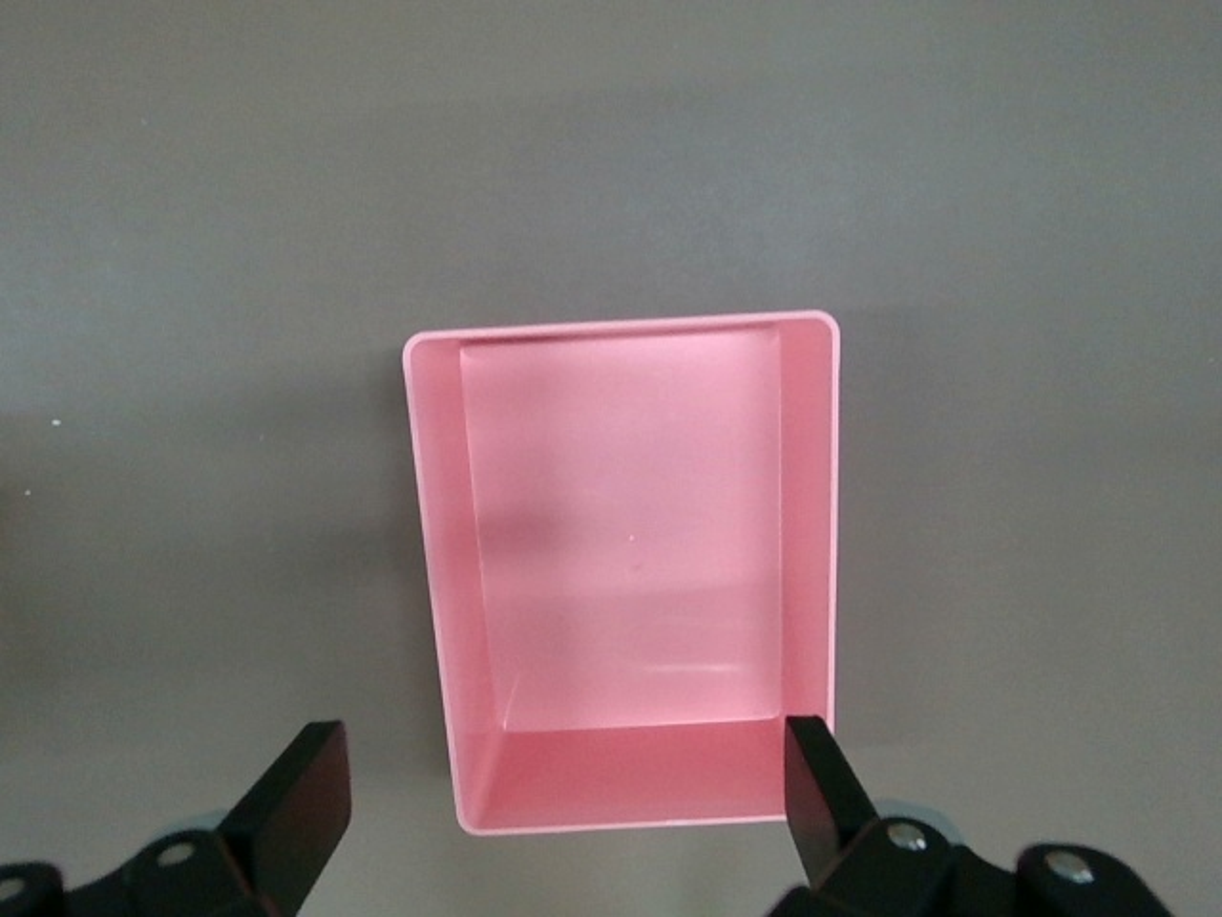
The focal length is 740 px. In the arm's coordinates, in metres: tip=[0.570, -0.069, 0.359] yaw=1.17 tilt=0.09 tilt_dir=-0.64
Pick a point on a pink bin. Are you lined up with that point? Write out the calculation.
Pink bin: pixel (625, 478)
Spot straight below the gripper: (605, 441)
Error right in the picture ≈ 0.014 m
Error up in the picture ≈ -0.027 m
Picture right, in the arm's axes = (cos(yaw), sin(yaw)) = (cos(1.17), sin(1.17)) = (0.390, 0.921)
Picture up, in the arm's axes = (-sin(yaw), cos(yaw)) = (-0.921, 0.390)
Move = error right × picture right + error up × picture up = 0.014 × (0.390, 0.921) + (-0.027) × (-0.921, 0.390) = (0.030, 0.002) m
Goal = tip + move = (0.570, -0.069) + (0.030, 0.002) = (0.600, -0.067) m
Length of the move = √(0.030² + 0.002²) = 0.030 m
Lined up (within 0.02 m)? 0.030 ≥ 0.02, so no
